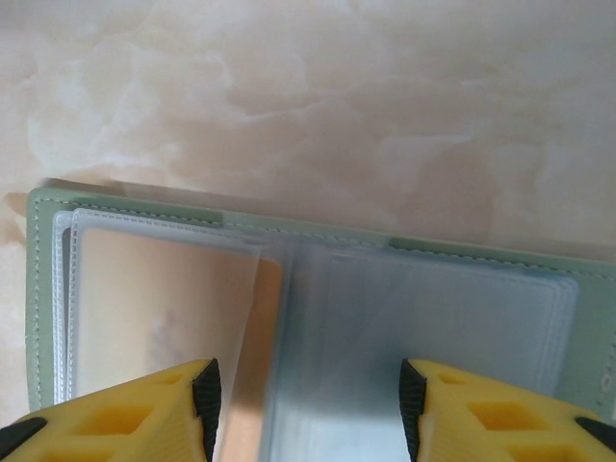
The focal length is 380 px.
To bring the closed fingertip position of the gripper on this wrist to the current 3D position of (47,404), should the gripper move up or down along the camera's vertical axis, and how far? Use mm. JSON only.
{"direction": "down", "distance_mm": 18}

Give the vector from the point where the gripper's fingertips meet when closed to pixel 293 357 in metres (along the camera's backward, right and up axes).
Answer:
(-0.005, -0.005, 0.003)

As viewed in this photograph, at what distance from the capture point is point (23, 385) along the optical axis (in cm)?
12.3

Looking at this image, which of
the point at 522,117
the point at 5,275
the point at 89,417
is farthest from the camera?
the point at 5,275

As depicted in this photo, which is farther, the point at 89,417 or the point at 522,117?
the point at 522,117

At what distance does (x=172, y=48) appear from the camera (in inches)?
3.79

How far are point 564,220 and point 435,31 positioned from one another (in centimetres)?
5.4

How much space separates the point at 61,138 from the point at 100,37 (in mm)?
30

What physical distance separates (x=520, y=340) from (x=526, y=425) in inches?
1.13

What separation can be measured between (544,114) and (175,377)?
0.331 ft

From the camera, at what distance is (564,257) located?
0.090 metres

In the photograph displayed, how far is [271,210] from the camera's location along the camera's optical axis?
3.92 inches

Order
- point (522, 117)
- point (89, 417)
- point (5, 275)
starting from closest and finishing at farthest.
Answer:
point (89, 417), point (522, 117), point (5, 275)

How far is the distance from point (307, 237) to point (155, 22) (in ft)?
0.221

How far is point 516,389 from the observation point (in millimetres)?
72

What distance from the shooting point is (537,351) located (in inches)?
3.53

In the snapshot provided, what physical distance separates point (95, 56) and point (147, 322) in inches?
2.87

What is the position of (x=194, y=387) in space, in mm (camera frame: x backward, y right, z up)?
(-77, -23, -31)

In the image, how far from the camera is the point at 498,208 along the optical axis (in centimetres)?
9.1

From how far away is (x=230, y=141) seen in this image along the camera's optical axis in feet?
0.322

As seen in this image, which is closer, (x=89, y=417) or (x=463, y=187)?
(x=89, y=417)

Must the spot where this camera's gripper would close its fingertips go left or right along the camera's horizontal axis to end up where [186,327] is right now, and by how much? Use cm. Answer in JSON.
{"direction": "left", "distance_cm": 3.3}

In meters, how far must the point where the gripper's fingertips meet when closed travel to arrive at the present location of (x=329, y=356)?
0.008

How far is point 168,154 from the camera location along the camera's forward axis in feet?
0.333

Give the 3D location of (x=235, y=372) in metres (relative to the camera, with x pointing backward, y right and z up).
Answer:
(-0.100, -0.019, -0.037)

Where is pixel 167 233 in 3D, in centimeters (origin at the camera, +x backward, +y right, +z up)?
(-10.0, -3.7, 0.0)
